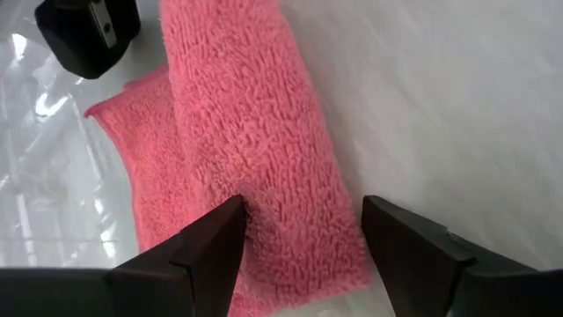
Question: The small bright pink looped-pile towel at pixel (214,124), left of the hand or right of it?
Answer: Confirmed: left.

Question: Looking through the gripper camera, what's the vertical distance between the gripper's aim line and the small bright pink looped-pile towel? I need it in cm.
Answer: Looks like 3cm up.

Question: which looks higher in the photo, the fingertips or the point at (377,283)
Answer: The fingertips are higher in the photo.

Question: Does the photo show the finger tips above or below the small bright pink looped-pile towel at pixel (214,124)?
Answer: In the photo, the finger tips are below the small bright pink looped-pile towel at pixel (214,124).

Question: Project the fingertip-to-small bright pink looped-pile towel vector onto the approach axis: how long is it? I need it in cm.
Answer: The small bright pink looped-pile towel: 1cm.

